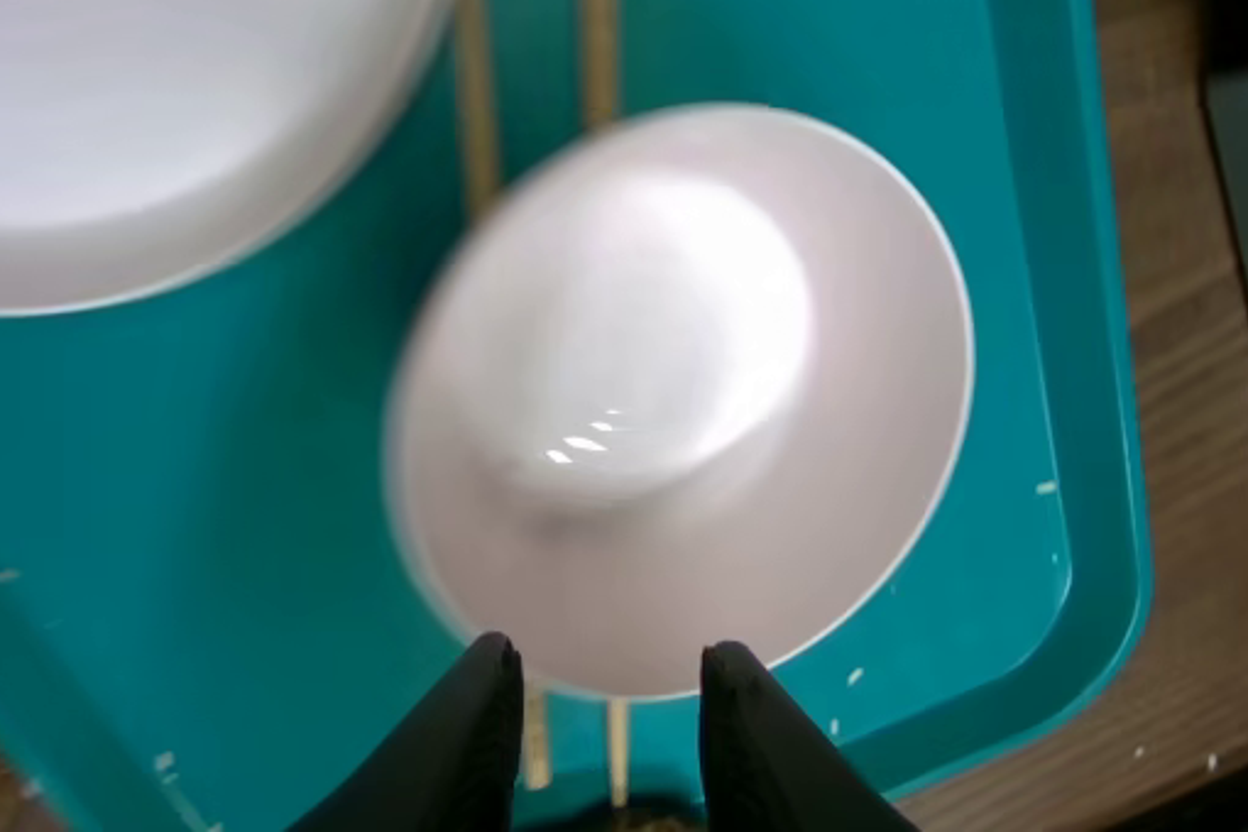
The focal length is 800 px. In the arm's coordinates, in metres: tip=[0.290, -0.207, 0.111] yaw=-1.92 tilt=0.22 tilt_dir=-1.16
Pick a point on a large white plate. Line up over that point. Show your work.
Large white plate: at (108, 106)
Where the gripper would land: (543, 407)
Offset right in the picture ≈ -0.086 m
Offset up in the picture ≈ 0.068 m
Picture right, in the arm's axes = (cos(yaw), sin(yaw)) = (cos(-1.92), sin(-1.92)) = (-0.342, -0.940)
Picture up, in the arm's axes = (-sin(yaw), cos(yaw)) = (0.940, -0.342)
Move = offset right × picture right + offset up × picture up = -0.086 × (-0.342, -0.940) + 0.068 × (0.940, -0.342) = (0.093, 0.058) m
Goal = tip + move = (0.290, -0.207) + (0.093, 0.058) = (0.383, -0.149) m
Length of the move = √(0.093² + 0.058²) = 0.110 m
Lined up to begin with (within 0.02 m)? 0.110 ≥ 0.02, so no
